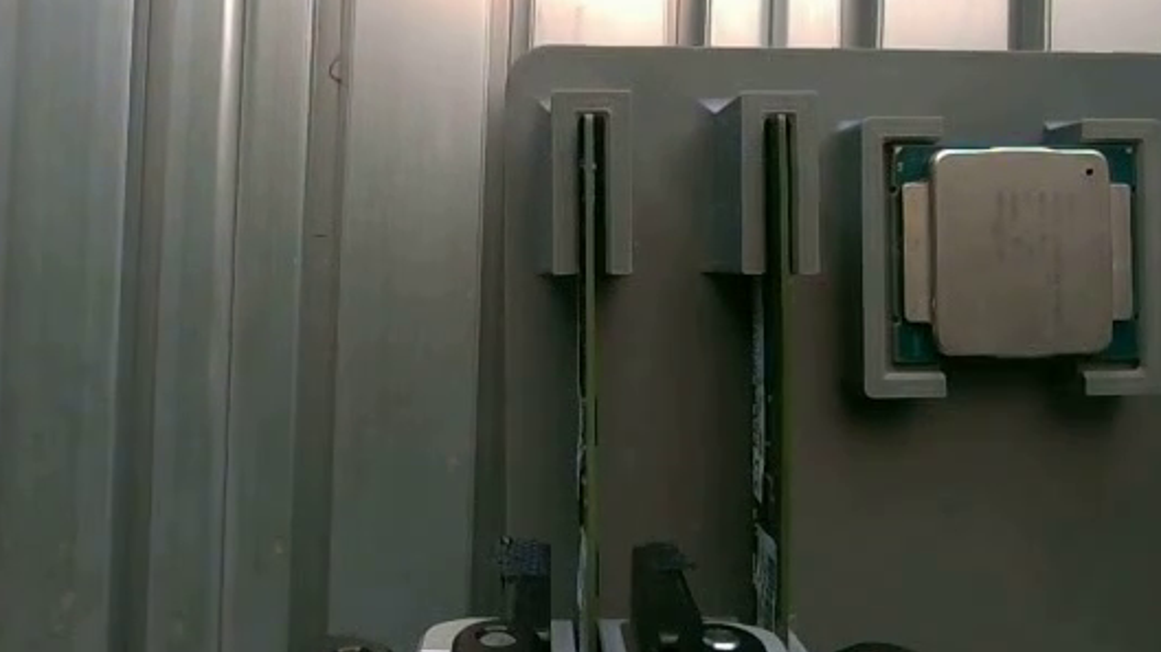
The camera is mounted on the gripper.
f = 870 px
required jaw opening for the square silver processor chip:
0.038m
